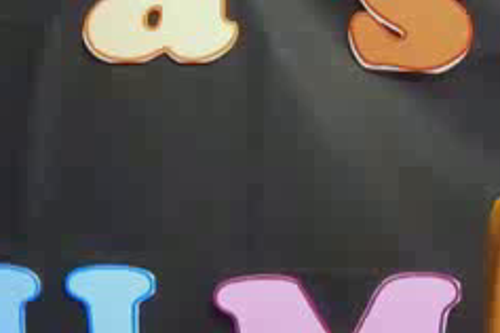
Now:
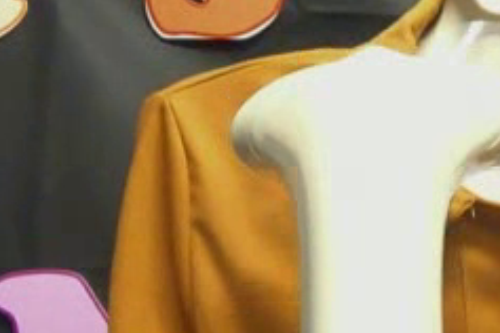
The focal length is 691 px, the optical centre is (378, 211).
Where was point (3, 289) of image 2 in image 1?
[227, 293]
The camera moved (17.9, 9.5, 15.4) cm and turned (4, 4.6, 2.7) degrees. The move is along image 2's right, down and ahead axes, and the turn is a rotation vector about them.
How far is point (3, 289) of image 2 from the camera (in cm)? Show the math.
Same point in image 1: (227, 293)
Lens distortion: too large to triangulate
Estimated depth ≈ 75.7 cm
